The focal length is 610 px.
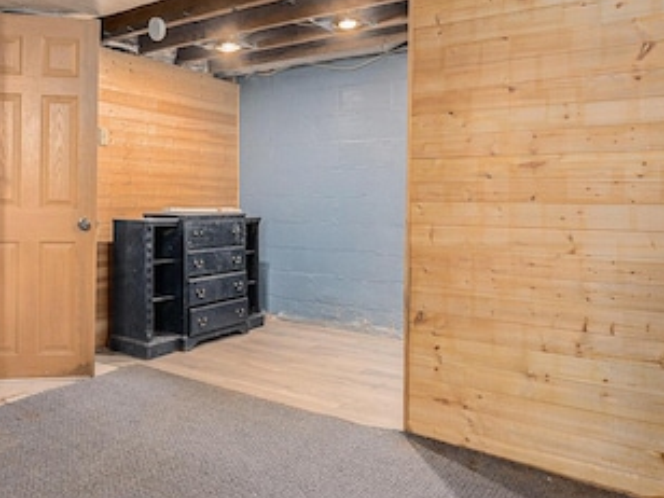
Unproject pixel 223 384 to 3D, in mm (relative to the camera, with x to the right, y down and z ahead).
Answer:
(-641, 768, 3505)

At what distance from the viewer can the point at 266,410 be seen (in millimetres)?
3101

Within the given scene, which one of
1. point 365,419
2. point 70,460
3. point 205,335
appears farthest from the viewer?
point 205,335

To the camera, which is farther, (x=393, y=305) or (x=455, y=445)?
(x=393, y=305)

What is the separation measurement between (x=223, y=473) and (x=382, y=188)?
3.00 m

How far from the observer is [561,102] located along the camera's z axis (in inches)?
96.5

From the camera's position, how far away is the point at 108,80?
419 centimetres

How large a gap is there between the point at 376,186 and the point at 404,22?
1407 mm

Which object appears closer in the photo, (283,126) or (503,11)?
(503,11)

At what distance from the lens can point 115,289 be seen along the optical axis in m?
4.19

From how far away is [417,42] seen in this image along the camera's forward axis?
8.96ft

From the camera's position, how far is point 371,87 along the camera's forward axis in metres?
4.90

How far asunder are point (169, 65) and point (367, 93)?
1.62 meters

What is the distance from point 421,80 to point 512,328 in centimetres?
109

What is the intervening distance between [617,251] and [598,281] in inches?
5.0

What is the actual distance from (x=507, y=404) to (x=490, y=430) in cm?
14

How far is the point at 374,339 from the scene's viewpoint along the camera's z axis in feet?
15.9

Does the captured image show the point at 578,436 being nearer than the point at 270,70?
Yes

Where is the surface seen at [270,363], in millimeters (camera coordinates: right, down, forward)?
(-422, 727, 4005)

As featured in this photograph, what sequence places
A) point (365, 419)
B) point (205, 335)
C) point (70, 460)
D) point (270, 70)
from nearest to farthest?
1. point (70, 460)
2. point (365, 419)
3. point (205, 335)
4. point (270, 70)

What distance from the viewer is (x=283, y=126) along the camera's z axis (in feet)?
17.4

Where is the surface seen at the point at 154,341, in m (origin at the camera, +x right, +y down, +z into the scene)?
(-1.21, 0.62, 4.03)

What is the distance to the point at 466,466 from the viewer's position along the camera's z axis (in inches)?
103
